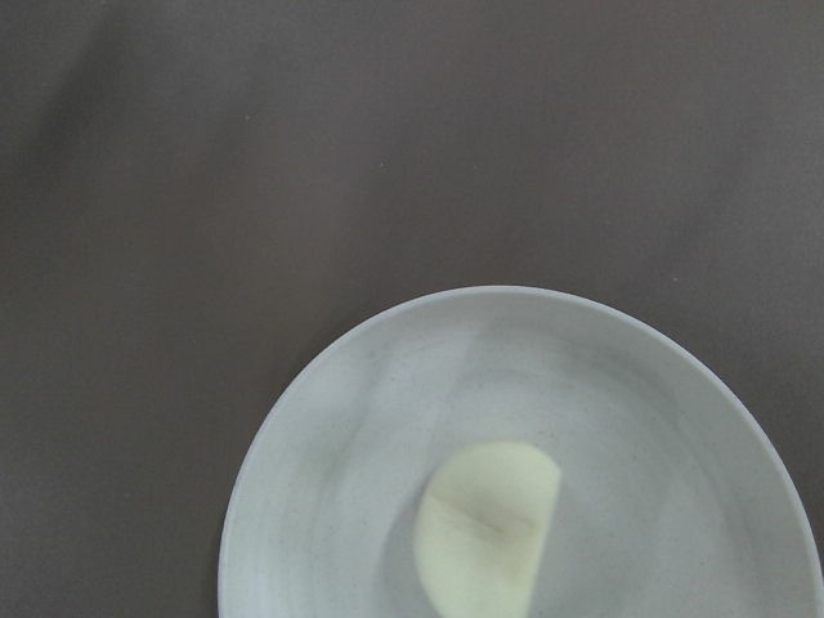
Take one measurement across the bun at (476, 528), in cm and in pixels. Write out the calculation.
Actual size ≈ 4.9 cm
Endpoints: (416, 513), (543, 545)
Size in the image = √((543 - 416)² + (545 - 513)²) = 131 px
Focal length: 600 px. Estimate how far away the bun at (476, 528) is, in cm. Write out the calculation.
Distance = focal length · actual size / size in the image = 600 · 4.9 / 131 = 22.4 cm
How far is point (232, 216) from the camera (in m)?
0.287
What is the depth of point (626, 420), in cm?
21.7
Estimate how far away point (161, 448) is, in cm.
26.4
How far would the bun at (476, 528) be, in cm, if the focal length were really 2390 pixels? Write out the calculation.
Distance = focal length · actual size / size in the image = 2390 · 4.9 / 131 = 89.4 cm
